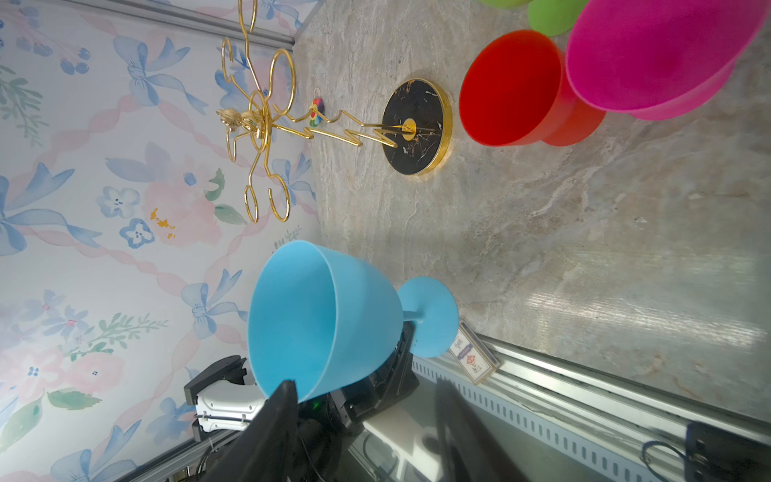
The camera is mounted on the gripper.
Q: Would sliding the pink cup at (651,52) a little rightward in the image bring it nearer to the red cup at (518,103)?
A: no
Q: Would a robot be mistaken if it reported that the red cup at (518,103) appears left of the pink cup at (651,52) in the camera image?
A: no
